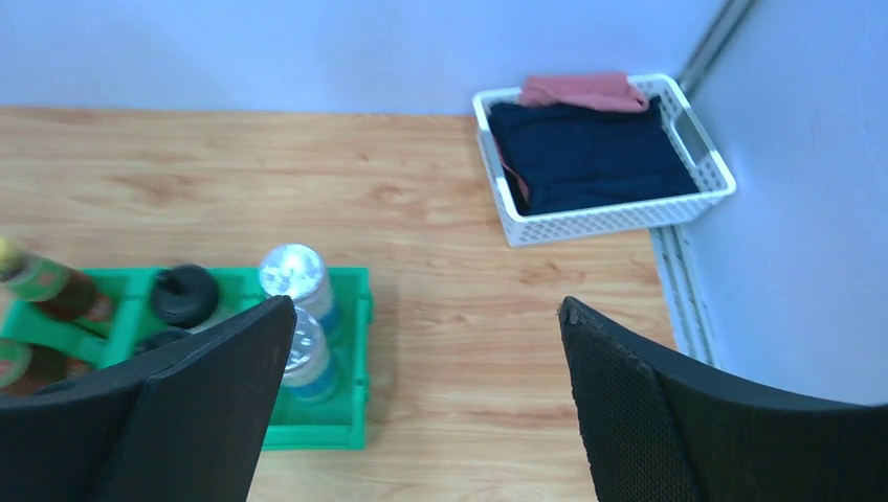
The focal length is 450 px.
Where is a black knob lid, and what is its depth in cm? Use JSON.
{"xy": [186, 287], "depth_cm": 43.1}
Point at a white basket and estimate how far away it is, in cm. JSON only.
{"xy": [562, 225], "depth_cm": 55.1}
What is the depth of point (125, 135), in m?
0.661
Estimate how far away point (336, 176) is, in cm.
64.1
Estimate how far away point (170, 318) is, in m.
0.422
